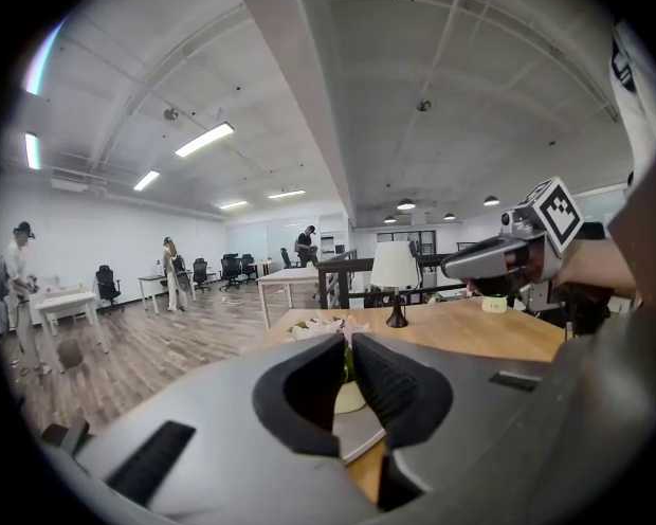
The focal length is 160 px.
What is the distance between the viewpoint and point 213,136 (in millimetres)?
1539

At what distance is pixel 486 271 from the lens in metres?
0.127

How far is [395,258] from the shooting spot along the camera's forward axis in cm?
57.0

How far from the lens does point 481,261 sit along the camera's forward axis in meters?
0.130

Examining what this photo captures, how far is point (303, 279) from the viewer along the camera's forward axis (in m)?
1.946

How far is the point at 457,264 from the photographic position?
16.0 cm

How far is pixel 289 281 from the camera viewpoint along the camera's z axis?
1965 mm
